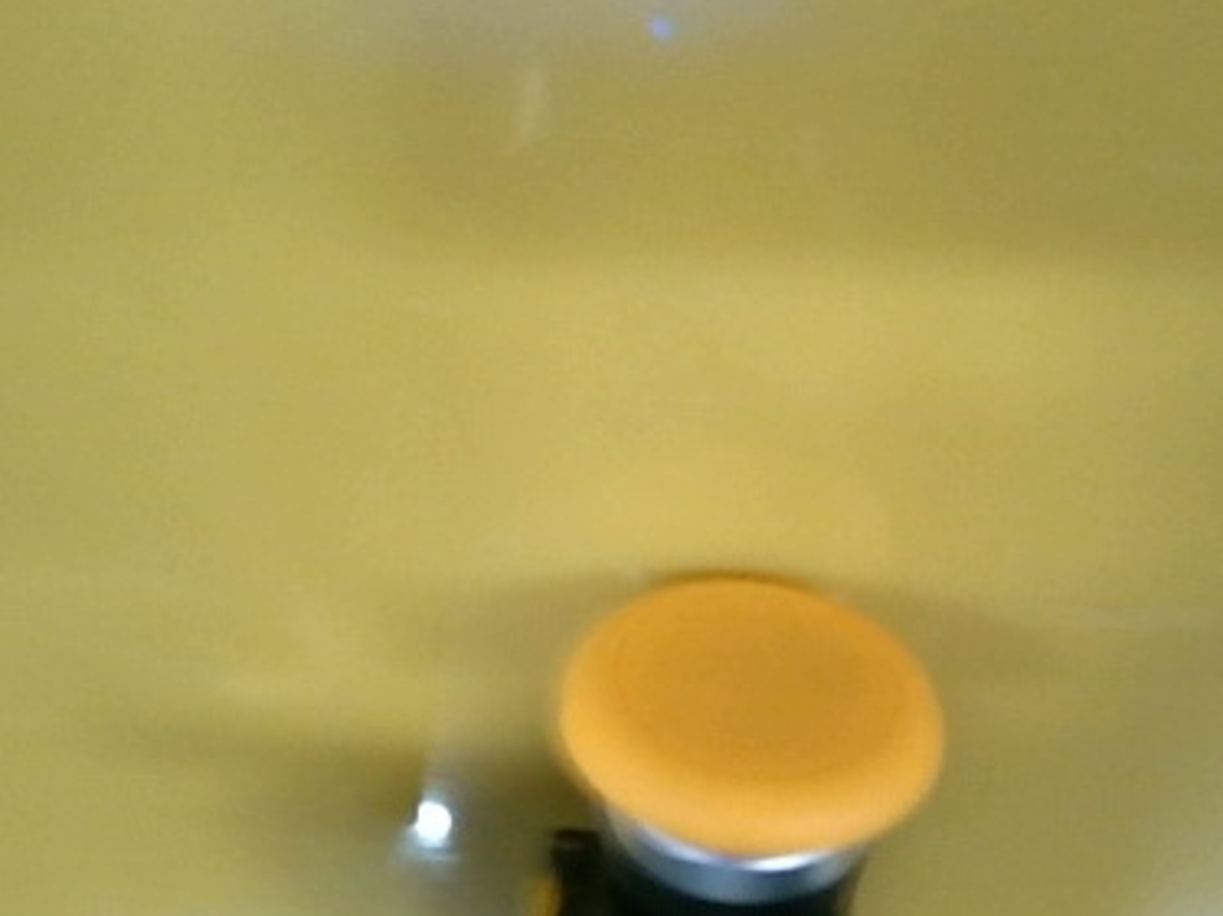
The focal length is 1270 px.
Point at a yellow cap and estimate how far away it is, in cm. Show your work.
Position in the image: (740, 714)
Edge pixels: (560, 716), (940, 716)
Apparent size = 940 - 560 = 380 px
Actual size ≈ 4.1 cm
Distance from the camera = focal length × actual size / apparent size = 1270 × 4.1 / 380 = 13.7 cm
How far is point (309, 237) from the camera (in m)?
0.128
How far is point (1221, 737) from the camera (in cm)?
15.9
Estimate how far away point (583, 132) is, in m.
0.123
